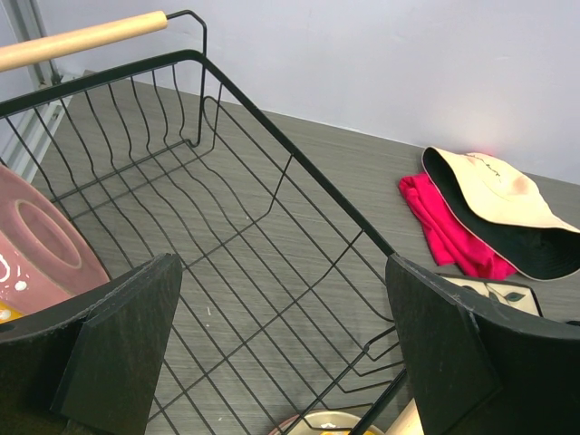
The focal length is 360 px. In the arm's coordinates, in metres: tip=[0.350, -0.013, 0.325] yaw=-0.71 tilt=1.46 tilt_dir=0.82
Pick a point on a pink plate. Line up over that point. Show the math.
Pink plate: at (49, 265)
Going straight down, the gripper lands at: (210, 379)
Offset right in the picture: about -0.147 m
Offset up in the picture: about 0.059 m
Picture right, in the arm's axes = (cos(yaw), sin(yaw)) = (cos(-0.71), sin(-0.71)) = (0.758, -0.652)
Picture up, in the arm's axes = (-sin(yaw), cos(yaw)) = (0.652, 0.758)
Move = offset right * picture right + offset up * picture up = -0.147 * (0.758, -0.652) + 0.059 * (0.652, 0.758) = (-0.073, 0.141) m
Target = tip + move = (0.350, -0.013) + (-0.073, 0.141) = (0.277, 0.128) m
Distance to move = sqrt((-0.073)^2 + 0.141^2) = 0.159 m
Already lined up (within 0.02 m)? 0.159 >= 0.02, so no
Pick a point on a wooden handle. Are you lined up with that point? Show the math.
Wooden handle: at (31, 52)
Going straight down, the gripper lands at: (210, 379)
Offset right in the picture: about -0.205 m
Offset up in the picture: about 0.237 m
Picture right, in the arm's axes = (cos(yaw), sin(yaw)) = (cos(-0.71), sin(-0.71)) = (0.758, -0.652)
Picture up, in the arm's axes = (-sin(yaw), cos(yaw)) = (0.652, 0.758)
Move = offset right * picture right + offset up * picture up = -0.205 * (0.758, -0.652) + 0.237 * (0.652, 0.758) = (-0.001, 0.313) m
Target = tip + move = (0.350, -0.013) + (-0.001, 0.313) = (0.349, 0.300) m
Distance to move = sqrt((-0.001)^2 + 0.313^2) = 0.313 m
Lined up (within 0.02 m)? 0.313 >= 0.02, so no
